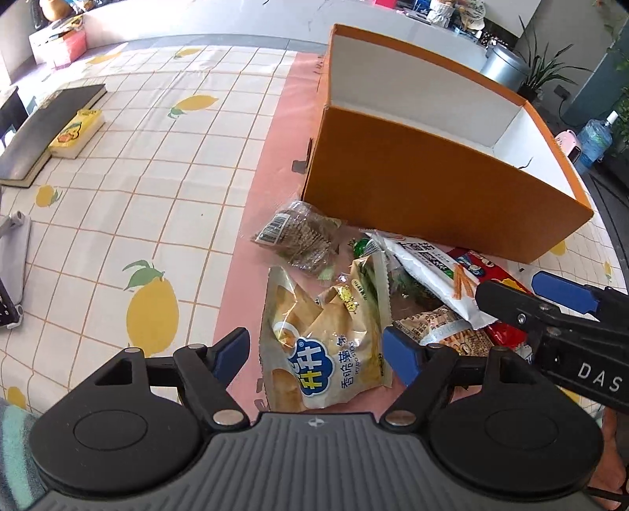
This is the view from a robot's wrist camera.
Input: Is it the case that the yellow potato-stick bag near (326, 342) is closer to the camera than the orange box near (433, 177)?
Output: yes
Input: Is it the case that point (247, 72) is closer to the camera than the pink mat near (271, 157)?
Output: no
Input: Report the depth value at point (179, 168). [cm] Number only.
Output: 26.7
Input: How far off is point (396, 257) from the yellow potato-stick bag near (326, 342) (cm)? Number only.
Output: 9.9
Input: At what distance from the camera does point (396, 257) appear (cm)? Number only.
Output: 22.2
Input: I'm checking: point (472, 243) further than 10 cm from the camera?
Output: yes
